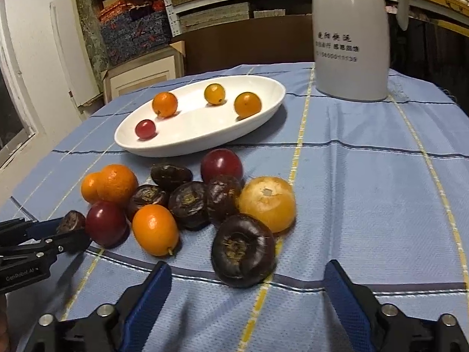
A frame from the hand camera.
Query: is the dark wrinkled fruit @ <244, 243> thinner than 0.07 m across
Answer yes or no.
Result: Yes
Query: Which would the camera see as farther away: the dark wrinkled fruit @ <244, 243> or the small orange fruit @ <165, 105>? Tell me briefly.
Result: The small orange fruit, by depth.
